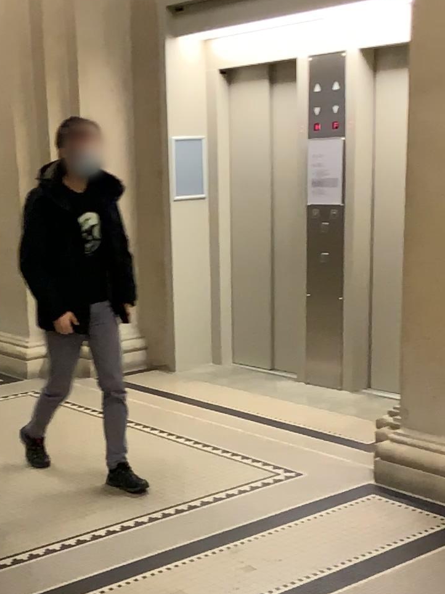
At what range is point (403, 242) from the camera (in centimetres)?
472

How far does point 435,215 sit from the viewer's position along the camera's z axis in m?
4.56

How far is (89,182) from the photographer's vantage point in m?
4.73

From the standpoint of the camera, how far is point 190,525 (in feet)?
14.0

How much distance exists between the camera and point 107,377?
4773mm

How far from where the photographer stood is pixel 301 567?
3.82 m

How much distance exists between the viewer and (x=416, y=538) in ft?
13.4
